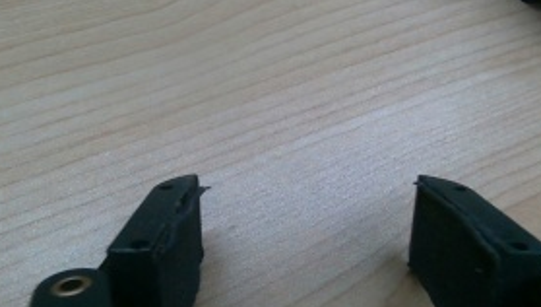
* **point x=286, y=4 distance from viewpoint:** 16 cm
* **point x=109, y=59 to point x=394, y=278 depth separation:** 4 cm
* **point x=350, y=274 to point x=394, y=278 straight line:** 1 cm
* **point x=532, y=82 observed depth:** 15 cm
